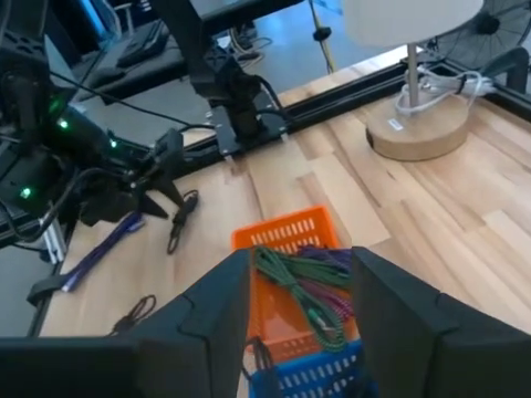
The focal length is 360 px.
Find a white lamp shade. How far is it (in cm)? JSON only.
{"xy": [386, 22], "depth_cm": 38.9}
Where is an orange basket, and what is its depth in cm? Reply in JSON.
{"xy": [302, 228], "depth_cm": 41.7}
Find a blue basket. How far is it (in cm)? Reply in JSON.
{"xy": [308, 374], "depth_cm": 28.6}
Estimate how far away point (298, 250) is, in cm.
41.7
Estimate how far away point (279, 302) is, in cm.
39.3
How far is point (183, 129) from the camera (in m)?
0.805
